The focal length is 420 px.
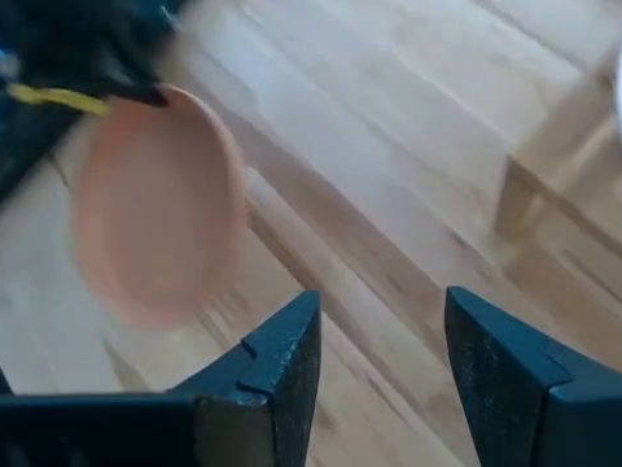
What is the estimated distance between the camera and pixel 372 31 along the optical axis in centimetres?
42.6

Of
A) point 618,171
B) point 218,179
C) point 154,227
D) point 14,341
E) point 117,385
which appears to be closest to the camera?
point 618,171

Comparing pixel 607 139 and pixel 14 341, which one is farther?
pixel 14 341

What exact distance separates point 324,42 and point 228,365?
0.439m

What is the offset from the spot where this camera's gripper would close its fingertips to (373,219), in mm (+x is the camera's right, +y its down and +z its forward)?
(39, -31, 277)

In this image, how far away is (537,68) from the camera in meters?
0.361

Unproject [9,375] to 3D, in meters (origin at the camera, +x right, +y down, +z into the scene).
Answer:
(-0.333, 0.157, 0.490)

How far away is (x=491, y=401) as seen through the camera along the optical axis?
0.250 feet

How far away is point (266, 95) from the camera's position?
45.4cm

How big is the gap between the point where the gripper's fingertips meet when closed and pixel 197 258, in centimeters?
23.4

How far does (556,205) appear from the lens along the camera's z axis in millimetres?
190

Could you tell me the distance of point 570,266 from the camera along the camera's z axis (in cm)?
32.0

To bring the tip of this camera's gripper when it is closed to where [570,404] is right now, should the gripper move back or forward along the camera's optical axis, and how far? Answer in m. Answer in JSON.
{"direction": "back", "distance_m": 0.054}

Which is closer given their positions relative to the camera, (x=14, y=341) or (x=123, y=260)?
(x=123, y=260)

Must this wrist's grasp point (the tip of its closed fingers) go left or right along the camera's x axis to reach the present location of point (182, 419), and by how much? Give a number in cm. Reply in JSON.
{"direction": "left", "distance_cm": 3.0}

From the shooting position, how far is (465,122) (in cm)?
37.3

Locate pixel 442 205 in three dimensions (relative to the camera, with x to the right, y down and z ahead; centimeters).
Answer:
(11.7, -2.5, 36.6)

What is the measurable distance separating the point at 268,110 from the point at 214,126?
0.499ft

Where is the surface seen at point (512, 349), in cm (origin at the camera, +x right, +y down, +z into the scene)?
(3.4, 2.0, 6.9)

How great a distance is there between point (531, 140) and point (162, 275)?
27.2 centimetres

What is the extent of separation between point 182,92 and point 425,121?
0.214 m

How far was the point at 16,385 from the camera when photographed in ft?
1.589

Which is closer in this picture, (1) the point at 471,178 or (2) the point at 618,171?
(2) the point at 618,171

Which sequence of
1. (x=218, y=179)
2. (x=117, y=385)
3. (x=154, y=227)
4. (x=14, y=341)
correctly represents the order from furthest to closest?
(x=14, y=341) → (x=117, y=385) → (x=154, y=227) → (x=218, y=179)

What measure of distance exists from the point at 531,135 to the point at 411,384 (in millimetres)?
231

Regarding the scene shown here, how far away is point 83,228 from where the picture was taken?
0.369m

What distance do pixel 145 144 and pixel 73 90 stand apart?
0.075 m
